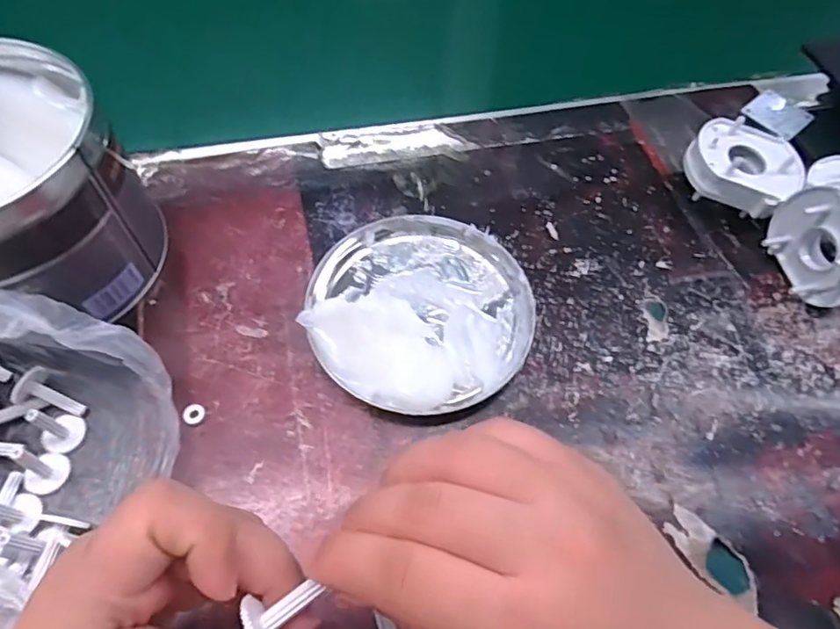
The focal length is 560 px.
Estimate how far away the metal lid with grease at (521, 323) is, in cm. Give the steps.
Edge pixels: (304, 307), (536, 307)
Physical span ≈ 13.2 cm
Span in pixels = 536 - 304 = 232 px
Distance from the camera = focal length × physical span / span in pixels = 560 × 13.2 / 232 = 31.9 cm
